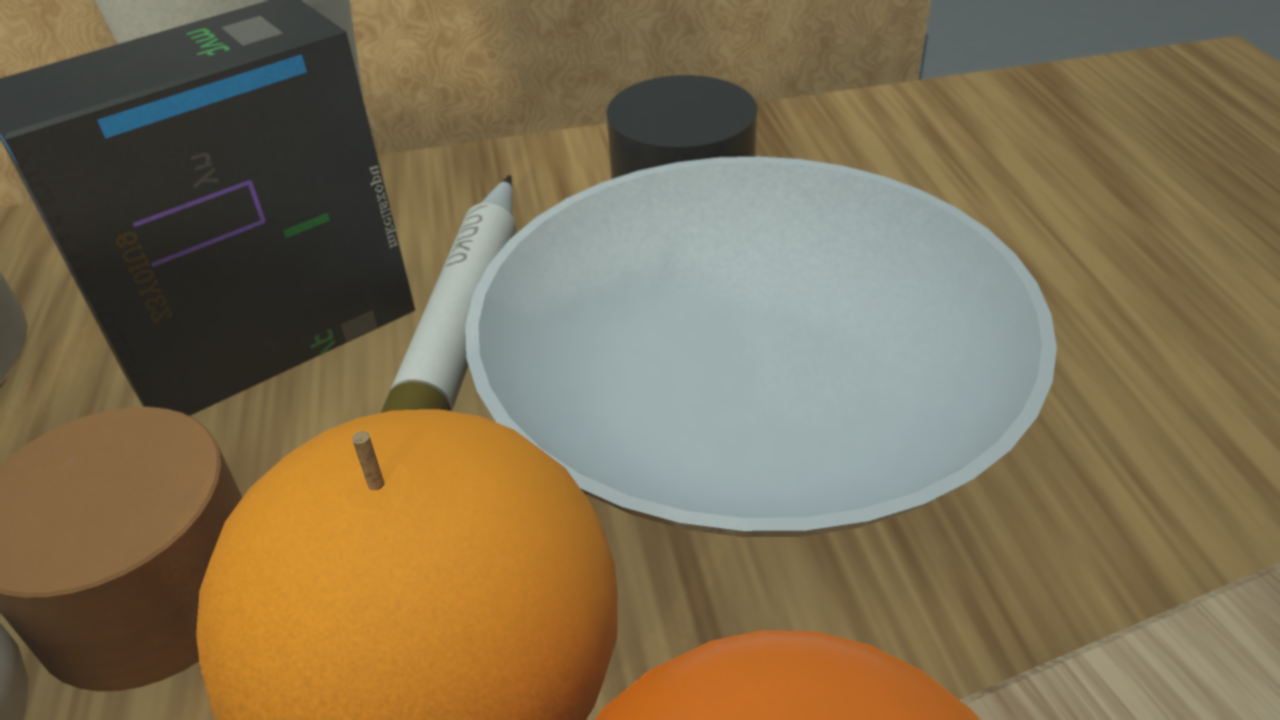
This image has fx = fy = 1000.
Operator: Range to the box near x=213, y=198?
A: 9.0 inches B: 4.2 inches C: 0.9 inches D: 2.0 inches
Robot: A: 9.0 inches
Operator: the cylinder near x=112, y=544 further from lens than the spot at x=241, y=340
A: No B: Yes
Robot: A: No
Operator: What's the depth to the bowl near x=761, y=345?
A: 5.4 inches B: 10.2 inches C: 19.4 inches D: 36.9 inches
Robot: B: 10.2 inches
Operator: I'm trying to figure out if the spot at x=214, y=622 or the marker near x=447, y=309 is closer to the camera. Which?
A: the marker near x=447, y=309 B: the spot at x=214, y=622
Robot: B: the spot at x=214, y=622
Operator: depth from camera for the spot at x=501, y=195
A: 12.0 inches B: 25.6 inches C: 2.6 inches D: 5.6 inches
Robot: A: 12.0 inches
